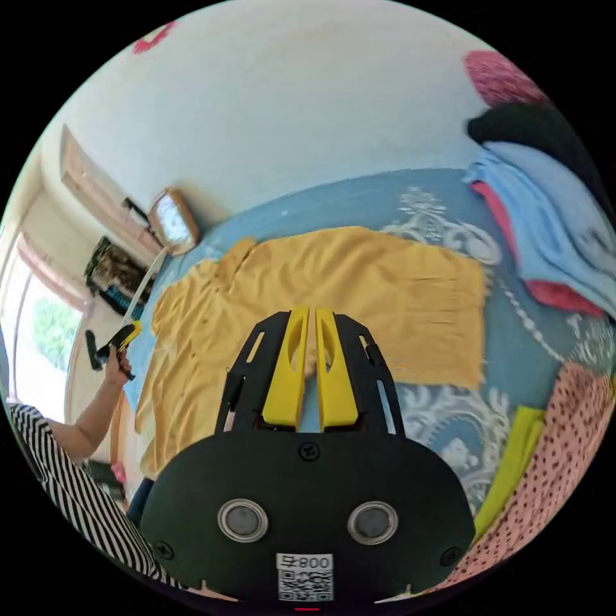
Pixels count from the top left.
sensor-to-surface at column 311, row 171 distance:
542 millimetres
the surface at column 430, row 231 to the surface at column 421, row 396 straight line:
312 millimetres
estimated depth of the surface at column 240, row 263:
460 millimetres
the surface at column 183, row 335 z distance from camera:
450 millimetres
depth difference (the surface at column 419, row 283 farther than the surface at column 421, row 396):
63 millimetres
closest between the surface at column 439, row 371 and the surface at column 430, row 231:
the surface at column 439, row 371
